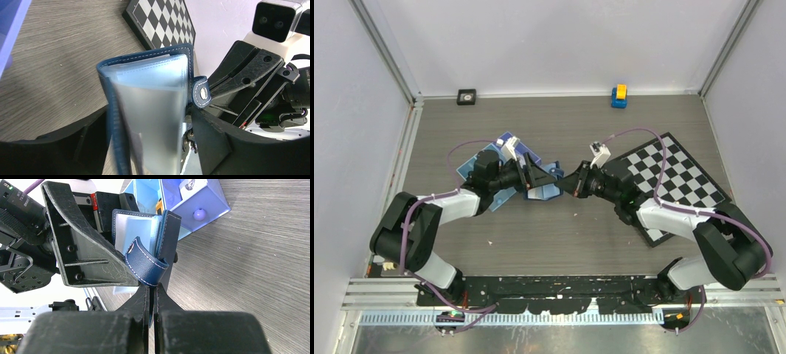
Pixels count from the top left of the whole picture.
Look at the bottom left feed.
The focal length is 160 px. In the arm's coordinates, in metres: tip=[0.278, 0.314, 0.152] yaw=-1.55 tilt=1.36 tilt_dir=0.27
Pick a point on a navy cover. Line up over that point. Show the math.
Navy cover: at (172, 237)
Spot straight below the gripper: (152, 284)
Offset right in the picture ≈ 0.034 m
Offset up in the picture ≈ 0.033 m
Picture right, in the arm's axes = (cos(yaw), sin(yaw)) = (cos(-1.55), sin(-1.55)) = (0.021, -1.000)
Picture up, in the arm's axes = (-sin(yaw), cos(yaw)) = (1.000, 0.021)
Move = offset right × picture right + offset up × picture up = 0.034 × (0.021, -1.000) + 0.033 × (1.000, 0.021) = (0.034, -0.033) m
New position = tip + move = (0.278, 0.314) + (0.034, -0.033) = (0.312, 0.281) m
Distance to move = √(0.034² + (-0.033)²) = 0.047 m
Lined up before the move (within 0.02 m)? 0.047 ≥ 0.02, so no
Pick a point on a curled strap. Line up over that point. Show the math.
Curled strap: at (144, 264)
Spot straight below the gripper: (152, 284)
Offset right in the picture ≈ 0.024 m (measured in the arm's xy plane; from this camera angle, the point appears left of the landing spot)
Offset up in the picture ≈ 0.005 m
Picture right, in the arm's axes = (cos(yaw), sin(yaw)) = (cos(-1.55), sin(-1.55)) = (0.021, -1.000)
Picture up, in the arm's axes = (-sin(yaw), cos(yaw)) = (1.000, 0.021)
Move = offset right × picture right + offset up × picture up = 0.024 × (0.021, -1.000) + 0.005 × (1.000, 0.021) = (0.006, -0.024) m
New position = tip + move = (0.278, 0.314) + (0.006, -0.024) = (0.284, 0.290) m
Distance to move = √(0.006² + (-0.024)²) = 0.025 m
Lined up before the move (within 0.02 m)? 0.025 ≥ 0.02, so no
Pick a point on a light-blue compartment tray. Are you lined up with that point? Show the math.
Light-blue compartment tray: at (208, 204)
Spot straight below the gripper: (152, 284)
Offset right in the picture ≈ 0.024 m
Offset up in the picture ≈ 0.132 m
Picture right, in the arm's axes = (cos(yaw), sin(yaw)) = (cos(-1.55), sin(-1.55)) = (0.021, -1.000)
Picture up, in the arm's axes = (-sin(yaw), cos(yaw)) = (1.000, 0.021)
Move = offset right × picture right + offset up × picture up = 0.024 × (0.021, -1.000) + 0.132 × (1.000, 0.021) = (0.133, -0.021) m
New position = tip + move = (0.278, 0.314) + (0.133, -0.021) = (0.411, 0.293) m
Distance to move = √(0.133² + (-0.021)²) = 0.135 m
Lined up (within 0.02 m)? 0.135 ≥ 0.02, so no
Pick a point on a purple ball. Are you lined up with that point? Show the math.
Purple ball: at (199, 214)
Spot straight below the gripper: (152, 284)
Offset right in the picture ≈ 0.008 m
Offset up in the picture ≈ 0.123 m
Picture right, in the arm's axes = (cos(yaw), sin(yaw)) = (cos(-1.55), sin(-1.55)) = (0.021, -1.000)
Picture up, in the arm's axes = (-sin(yaw), cos(yaw)) = (1.000, 0.021)
Move = offset right × picture right + offset up × picture up = 0.008 × (0.021, -1.000) + 0.123 × (1.000, 0.021) = (0.123, -0.005) m
New position = tip + move = (0.278, 0.314) + (0.123, -0.005) = (0.401, 0.309) m
Distance to move = √(0.123² + (-0.005)²) = 0.123 m
Lined up (within 0.02 m)? 0.123 ≥ 0.02, so no
